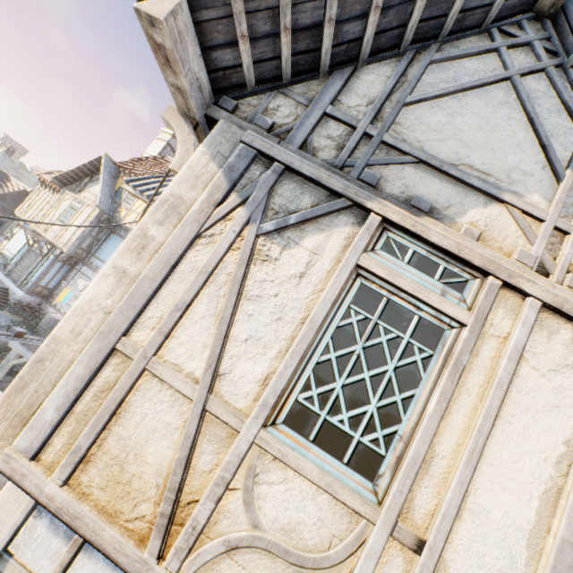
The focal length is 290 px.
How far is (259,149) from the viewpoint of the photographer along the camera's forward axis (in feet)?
7.85

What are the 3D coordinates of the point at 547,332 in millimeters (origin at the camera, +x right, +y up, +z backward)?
(1900, -336, -2086)

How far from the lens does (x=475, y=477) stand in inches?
73.5

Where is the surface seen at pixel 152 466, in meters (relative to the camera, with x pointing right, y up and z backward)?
(-0.88, -1.18, -1.88)

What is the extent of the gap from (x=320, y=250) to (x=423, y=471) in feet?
5.46

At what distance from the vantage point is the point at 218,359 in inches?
79.2

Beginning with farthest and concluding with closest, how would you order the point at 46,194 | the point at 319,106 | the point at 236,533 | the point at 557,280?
the point at 46,194, the point at 319,106, the point at 557,280, the point at 236,533

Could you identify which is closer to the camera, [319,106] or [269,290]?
[269,290]

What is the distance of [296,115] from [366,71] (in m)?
0.86

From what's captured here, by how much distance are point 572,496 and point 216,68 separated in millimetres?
4024

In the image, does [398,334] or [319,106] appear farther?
[319,106]

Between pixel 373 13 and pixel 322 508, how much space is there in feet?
12.2

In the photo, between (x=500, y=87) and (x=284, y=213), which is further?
(x=500, y=87)

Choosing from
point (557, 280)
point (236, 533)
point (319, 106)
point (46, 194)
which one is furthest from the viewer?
point (46, 194)

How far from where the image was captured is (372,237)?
2.26 metres

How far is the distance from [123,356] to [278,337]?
1119 millimetres

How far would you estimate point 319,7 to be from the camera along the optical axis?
2.21m

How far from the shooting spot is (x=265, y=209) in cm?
232

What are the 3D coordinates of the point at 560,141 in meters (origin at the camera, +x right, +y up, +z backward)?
(2.48, 1.31, -2.60)

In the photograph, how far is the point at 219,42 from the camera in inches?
88.3

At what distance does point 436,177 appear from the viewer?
99.0 inches

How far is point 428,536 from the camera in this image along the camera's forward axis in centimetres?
177

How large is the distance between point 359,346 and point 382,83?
8.23 feet
